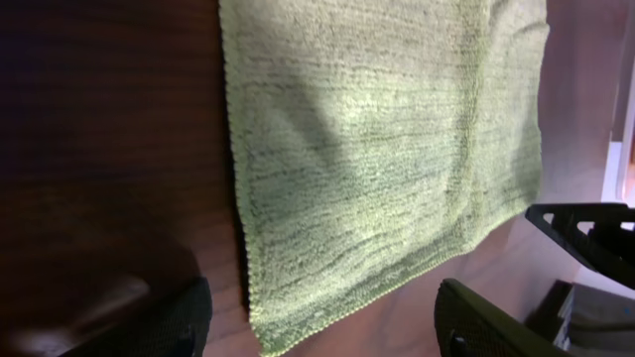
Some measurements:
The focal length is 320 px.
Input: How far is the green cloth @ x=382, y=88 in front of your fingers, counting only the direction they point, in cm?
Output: 7.6cm
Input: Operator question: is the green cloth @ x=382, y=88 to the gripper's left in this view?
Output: No
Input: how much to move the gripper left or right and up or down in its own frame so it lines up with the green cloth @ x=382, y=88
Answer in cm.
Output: Right: 2.8cm, up: 4.5cm
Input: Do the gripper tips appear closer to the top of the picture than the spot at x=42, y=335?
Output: Yes
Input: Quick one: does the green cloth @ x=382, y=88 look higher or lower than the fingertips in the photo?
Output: Higher
